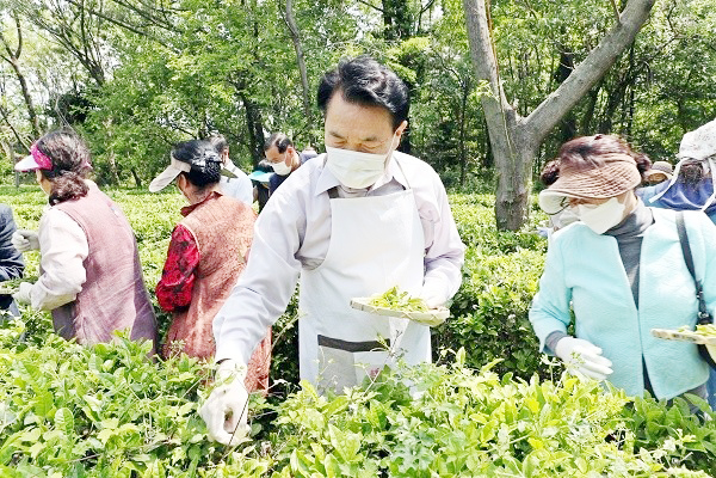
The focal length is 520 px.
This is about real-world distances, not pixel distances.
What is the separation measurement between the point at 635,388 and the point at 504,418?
0.75m

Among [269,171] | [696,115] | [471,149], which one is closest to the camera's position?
[269,171]

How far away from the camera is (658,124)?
1791 cm

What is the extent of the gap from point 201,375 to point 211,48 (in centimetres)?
1468

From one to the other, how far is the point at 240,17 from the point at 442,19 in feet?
23.9

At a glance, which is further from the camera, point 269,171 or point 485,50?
point 269,171

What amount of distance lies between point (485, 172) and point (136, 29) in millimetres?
14291

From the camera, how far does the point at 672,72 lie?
15.7 m

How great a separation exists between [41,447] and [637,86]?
19.8 m

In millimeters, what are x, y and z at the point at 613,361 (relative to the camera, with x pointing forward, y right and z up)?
(1908, 934, -446)

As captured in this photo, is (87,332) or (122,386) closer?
(122,386)

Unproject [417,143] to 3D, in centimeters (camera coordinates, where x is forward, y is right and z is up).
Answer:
(2084, 235, 378)

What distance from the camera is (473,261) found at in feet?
12.8

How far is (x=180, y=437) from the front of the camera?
139 cm

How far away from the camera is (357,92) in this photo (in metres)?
1.65

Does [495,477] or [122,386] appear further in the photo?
[122,386]

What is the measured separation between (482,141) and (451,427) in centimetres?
2265

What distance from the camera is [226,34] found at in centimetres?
1458

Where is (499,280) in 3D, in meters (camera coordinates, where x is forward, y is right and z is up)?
(3.50, 0.95, -0.28)

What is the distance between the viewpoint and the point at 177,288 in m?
2.46

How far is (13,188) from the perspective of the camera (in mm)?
24969

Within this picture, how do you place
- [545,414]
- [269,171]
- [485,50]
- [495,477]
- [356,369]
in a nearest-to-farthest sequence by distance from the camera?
[495,477] < [545,414] < [356,369] < [485,50] < [269,171]

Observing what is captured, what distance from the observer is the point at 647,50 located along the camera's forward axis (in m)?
15.7
